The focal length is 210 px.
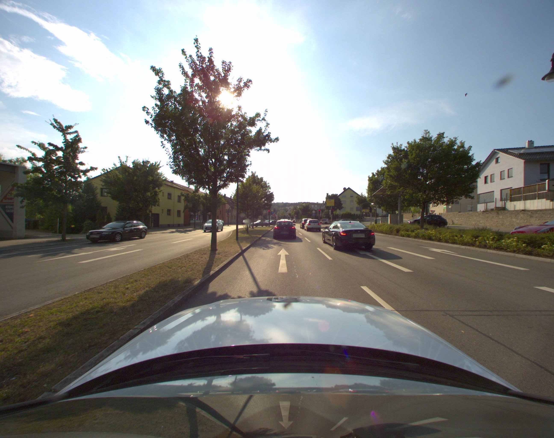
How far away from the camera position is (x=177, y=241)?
561 inches

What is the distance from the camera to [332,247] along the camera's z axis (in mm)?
11051

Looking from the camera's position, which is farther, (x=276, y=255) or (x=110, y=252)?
(x=110, y=252)

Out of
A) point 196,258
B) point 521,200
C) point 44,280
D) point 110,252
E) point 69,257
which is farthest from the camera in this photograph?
point 521,200

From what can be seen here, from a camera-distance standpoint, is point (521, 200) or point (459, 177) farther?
point (521, 200)

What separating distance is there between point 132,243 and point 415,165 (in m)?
19.9

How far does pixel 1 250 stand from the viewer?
10.5 m

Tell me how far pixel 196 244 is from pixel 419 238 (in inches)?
554

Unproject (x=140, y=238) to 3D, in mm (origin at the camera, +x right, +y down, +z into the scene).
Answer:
(-11454, 1704, 16969)

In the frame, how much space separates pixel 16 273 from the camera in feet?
19.5

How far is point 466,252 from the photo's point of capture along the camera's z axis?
342 inches

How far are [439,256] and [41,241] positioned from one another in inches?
906

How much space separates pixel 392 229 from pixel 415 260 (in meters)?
12.6

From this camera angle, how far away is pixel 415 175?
570 inches

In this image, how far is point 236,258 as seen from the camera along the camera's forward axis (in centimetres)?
793

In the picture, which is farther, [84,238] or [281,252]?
[84,238]

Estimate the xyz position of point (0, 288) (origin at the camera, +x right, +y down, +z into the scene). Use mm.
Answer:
(-6216, 1545, 4596)

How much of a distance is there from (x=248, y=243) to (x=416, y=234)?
1172cm

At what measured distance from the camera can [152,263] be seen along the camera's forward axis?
7116 mm

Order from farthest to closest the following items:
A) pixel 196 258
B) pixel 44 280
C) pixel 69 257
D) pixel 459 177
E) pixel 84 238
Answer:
1. pixel 84 238
2. pixel 459 177
3. pixel 69 257
4. pixel 196 258
5. pixel 44 280

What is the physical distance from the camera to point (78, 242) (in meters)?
14.5

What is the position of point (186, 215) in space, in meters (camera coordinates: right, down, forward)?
(-20.11, -0.57, 43.95)

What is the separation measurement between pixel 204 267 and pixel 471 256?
9.60 m
